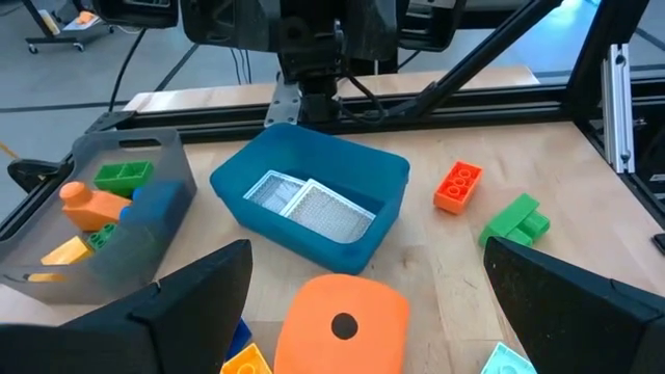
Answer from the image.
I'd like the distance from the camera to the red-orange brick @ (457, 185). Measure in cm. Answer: ~37.5 centimeters.
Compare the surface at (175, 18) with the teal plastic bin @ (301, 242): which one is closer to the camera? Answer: The surface at (175, 18).
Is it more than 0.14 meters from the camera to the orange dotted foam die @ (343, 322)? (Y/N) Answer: Y.
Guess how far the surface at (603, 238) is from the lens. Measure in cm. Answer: ~33.2 centimeters.
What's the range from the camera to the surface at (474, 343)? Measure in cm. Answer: ~27.5 centimeters.
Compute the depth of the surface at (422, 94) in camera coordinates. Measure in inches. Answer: ~18.3 inches.
